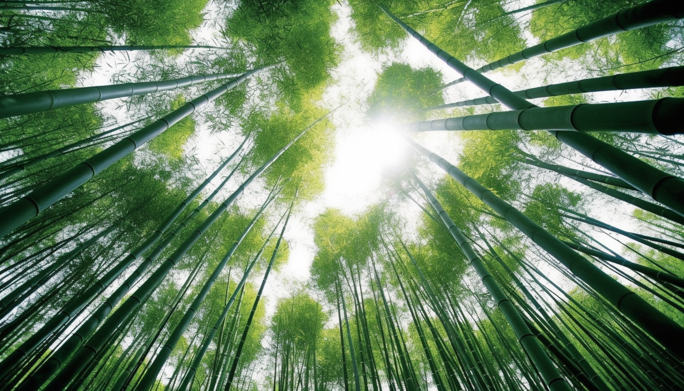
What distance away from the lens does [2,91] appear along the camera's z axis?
11.7 feet

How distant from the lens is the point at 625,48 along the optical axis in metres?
4.11

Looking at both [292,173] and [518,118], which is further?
[292,173]

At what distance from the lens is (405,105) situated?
4660 mm

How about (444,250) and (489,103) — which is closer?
(489,103)

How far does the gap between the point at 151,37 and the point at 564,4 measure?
5.83 metres

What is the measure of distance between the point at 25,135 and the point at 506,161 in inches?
285

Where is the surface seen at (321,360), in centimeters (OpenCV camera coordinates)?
(-39, 318, 538)

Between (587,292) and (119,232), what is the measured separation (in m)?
6.06

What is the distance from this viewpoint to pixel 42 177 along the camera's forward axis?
3.75m

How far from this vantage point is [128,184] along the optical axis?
4504 millimetres

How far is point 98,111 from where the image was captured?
4.57 metres

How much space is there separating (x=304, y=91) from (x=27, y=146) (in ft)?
12.9

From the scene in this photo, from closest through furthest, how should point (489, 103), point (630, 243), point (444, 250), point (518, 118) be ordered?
point (518, 118)
point (489, 103)
point (444, 250)
point (630, 243)

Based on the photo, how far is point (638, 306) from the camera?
92cm

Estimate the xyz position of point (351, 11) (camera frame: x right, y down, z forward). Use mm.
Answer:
(162, -3236, 4922)

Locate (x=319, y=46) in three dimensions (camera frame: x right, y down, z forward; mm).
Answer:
(-355, -2322, 4344)

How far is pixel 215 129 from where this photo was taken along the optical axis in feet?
14.9

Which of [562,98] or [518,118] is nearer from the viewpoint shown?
[518,118]

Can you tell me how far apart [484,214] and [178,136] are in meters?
5.33

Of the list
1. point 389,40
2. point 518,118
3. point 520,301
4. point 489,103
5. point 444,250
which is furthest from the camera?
point 389,40

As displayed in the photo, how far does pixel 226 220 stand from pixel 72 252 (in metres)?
2.02

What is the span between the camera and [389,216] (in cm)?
486
